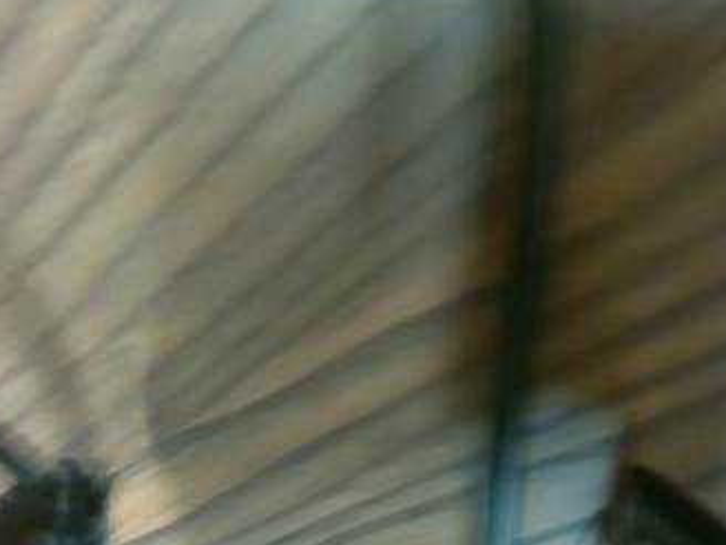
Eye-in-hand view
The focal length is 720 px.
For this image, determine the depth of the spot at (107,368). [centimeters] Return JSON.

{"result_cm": 11.4}

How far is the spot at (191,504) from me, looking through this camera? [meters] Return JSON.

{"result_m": 0.119}

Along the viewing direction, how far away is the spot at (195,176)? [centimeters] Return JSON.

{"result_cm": 9.9}

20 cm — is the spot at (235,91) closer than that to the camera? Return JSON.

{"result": true}

